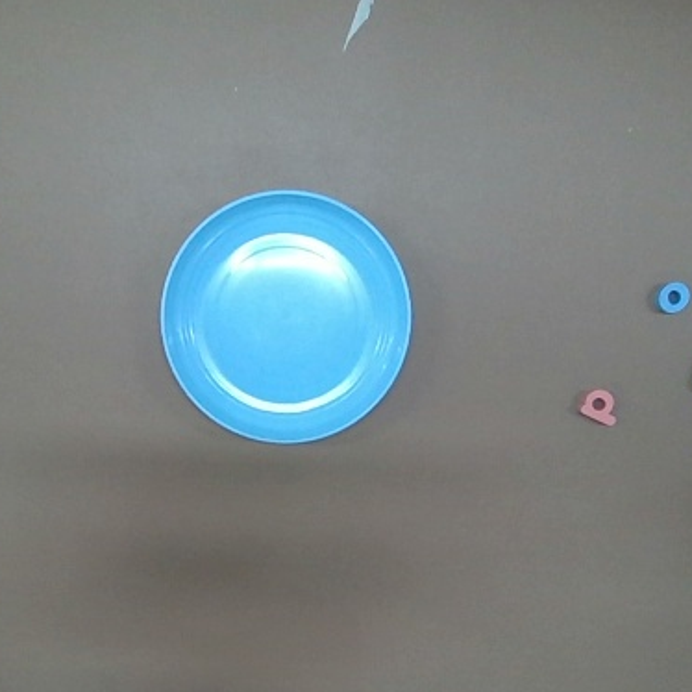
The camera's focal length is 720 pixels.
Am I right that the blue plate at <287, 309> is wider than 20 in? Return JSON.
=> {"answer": false}
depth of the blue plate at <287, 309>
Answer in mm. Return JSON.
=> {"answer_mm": 581}
